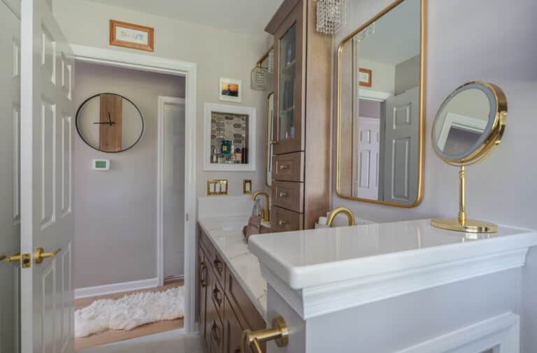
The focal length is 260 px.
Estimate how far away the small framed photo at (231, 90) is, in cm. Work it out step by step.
Endpoints: (230, 78), (230, 101)
Actual size ≈ 19.5 cm
Apparent size = 101 - 78 = 23 px
Distance from the camera = focal length * actual size / apparent size = 260 * 19.5 / 23 = 220.4 cm
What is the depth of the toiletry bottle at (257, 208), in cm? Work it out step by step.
Endpoints: (257, 198), (256, 215)
Actual size ≈ 12.3 cm
Apparent size = sqrt((257 - 256)^2 + (215 - 198)^2) = 17 px
Distance from the camera = focal length * actual size / apparent size = 260 * 12.3 / 17 = 188.1 cm
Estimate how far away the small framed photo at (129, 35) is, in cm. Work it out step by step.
Endpoints: (109, 31), (154, 39)
Actual size ≈ 33.8 cm
Apparent size = sqrt((154 - 109)^2 + (39 - 31)^2) = 46 px
Distance from the camera = focal length * actual size / apparent size = 260 * 33.8 / 46 = 191.0 cm
